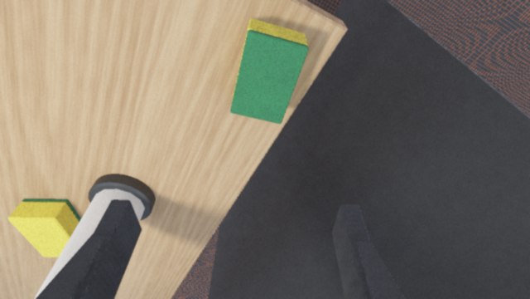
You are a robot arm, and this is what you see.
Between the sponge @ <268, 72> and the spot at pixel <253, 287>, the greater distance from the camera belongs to the spot at pixel <253, 287>.
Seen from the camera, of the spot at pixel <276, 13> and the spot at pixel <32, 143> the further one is the spot at pixel <32, 143>.
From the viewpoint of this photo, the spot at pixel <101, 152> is 38.1 cm away.
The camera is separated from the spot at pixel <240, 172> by 40.2 cm.
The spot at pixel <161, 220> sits 47.7 cm from the camera.
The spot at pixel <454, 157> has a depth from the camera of 43.2 cm.
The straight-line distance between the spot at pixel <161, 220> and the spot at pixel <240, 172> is 17.8 cm.
